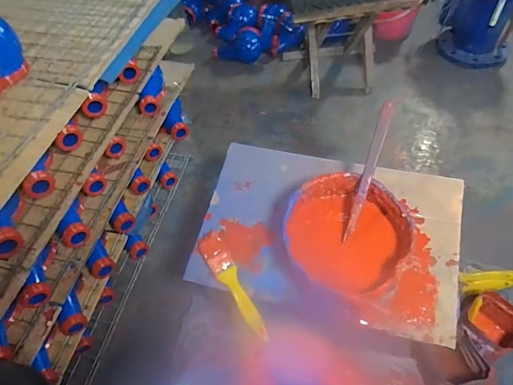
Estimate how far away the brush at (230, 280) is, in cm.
57.6
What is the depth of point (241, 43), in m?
1.24
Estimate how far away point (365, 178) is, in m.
0.53
